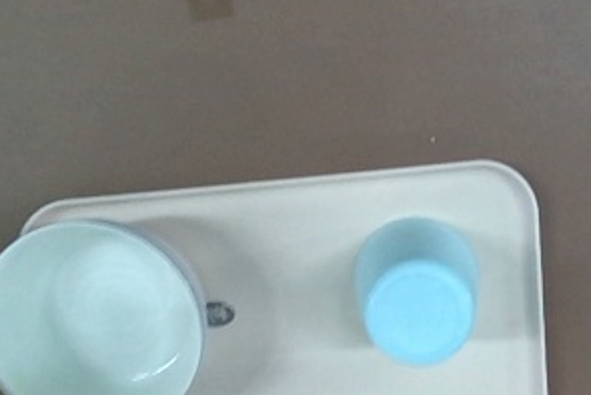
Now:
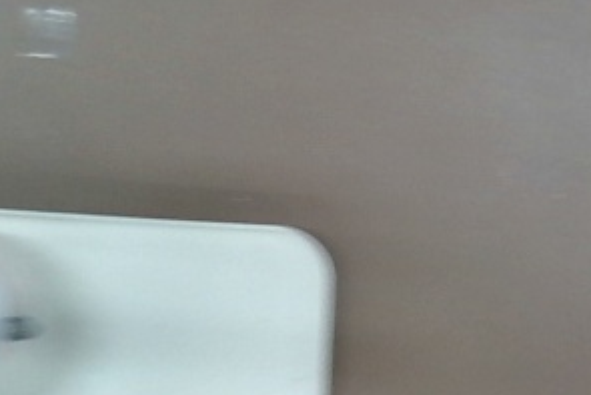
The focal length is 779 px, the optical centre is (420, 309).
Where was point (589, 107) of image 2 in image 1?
out of view
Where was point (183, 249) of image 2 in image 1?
[377, 203]
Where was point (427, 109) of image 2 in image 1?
out of view
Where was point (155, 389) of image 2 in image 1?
[364, 356]
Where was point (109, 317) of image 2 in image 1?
[309, 287]
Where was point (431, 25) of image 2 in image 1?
out of view
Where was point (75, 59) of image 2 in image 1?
[243, 19]
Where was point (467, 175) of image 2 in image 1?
out of view
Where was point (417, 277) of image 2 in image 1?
out of view
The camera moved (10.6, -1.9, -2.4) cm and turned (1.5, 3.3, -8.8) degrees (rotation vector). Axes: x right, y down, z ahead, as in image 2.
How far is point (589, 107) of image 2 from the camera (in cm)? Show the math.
In image 1: out of view, so can't triangulate
Depth by eye ~ 48.6 cm
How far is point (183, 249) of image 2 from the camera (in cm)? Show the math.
In image 1: (377, 203)
Lens distortion: small
With the camera's turn undone = (377, 203) rotated by (-1.5, -3.3, 8.8) degrees = (347, 214)
Parallax in x = 347 - 183 = 164 px
Pixels from centre = 347 - 420 = -73 px
Depth = (focal length * move right - pixels from centre * move ahead) / parallax = (779 * 10.6 - (-73) * (-2.4)) / 164 = (8257.4 - 175.2) / 164 = 8082.2 / 164 = 49.3 cm
